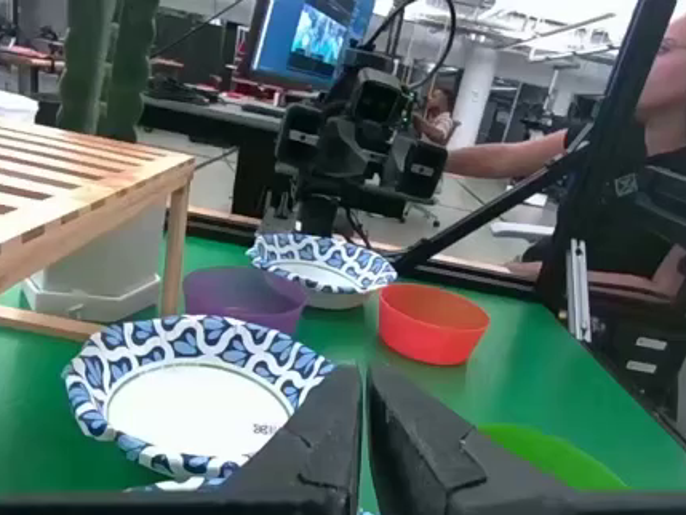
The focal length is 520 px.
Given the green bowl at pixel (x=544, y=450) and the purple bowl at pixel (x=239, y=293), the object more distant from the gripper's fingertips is the purple bowl.
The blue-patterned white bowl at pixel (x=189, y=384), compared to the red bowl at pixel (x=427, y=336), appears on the left side in the image.
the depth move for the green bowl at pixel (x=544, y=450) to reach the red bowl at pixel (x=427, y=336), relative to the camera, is farther
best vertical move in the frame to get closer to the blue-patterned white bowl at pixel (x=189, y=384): down
